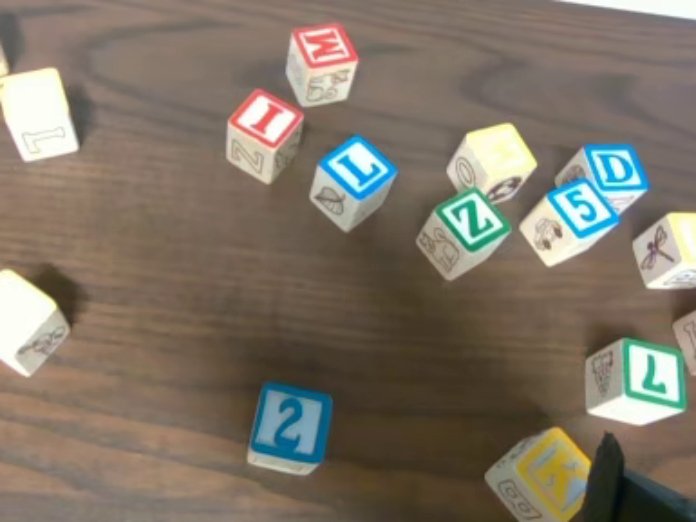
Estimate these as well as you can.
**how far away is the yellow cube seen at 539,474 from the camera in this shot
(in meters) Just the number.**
0.243

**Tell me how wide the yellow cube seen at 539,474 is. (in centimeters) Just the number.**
4.0

